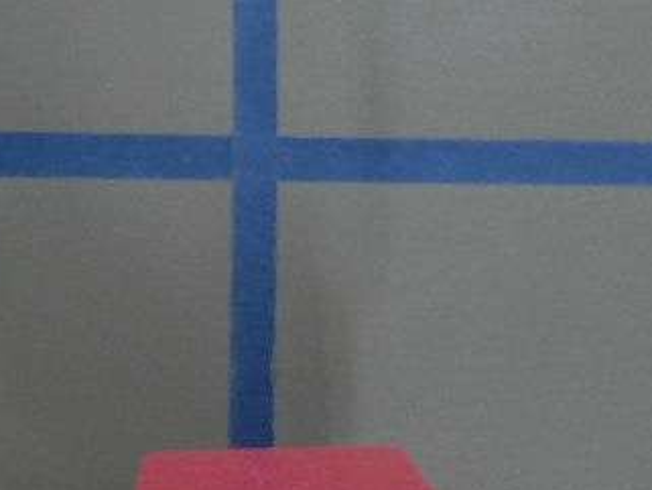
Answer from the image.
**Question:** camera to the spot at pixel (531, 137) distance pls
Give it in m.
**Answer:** 0.217 m

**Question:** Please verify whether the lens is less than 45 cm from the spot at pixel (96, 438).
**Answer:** yes

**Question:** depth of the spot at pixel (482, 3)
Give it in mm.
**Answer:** 216 mm

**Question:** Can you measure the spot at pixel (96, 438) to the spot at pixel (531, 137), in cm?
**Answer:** 11.8 cm

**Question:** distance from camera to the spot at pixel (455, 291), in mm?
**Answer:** 215 mm

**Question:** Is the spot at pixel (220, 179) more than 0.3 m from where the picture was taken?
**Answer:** no

